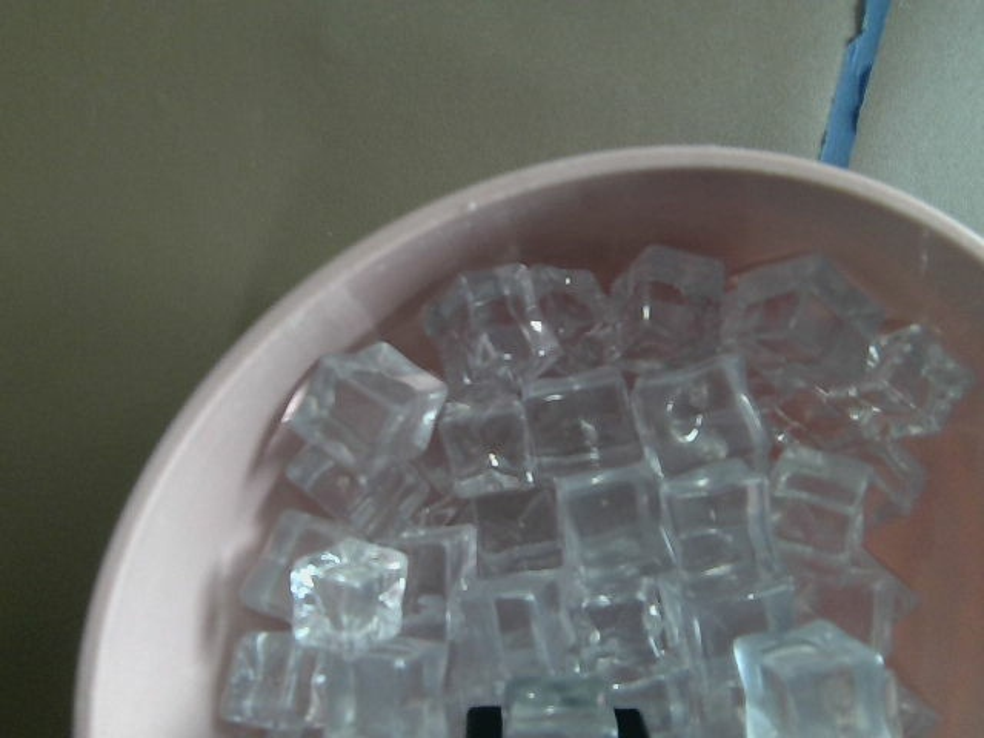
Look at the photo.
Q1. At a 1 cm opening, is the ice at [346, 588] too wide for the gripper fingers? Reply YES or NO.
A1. YES.

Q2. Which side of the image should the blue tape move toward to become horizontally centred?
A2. left

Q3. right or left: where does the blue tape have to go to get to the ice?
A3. left

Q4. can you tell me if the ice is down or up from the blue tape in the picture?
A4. down

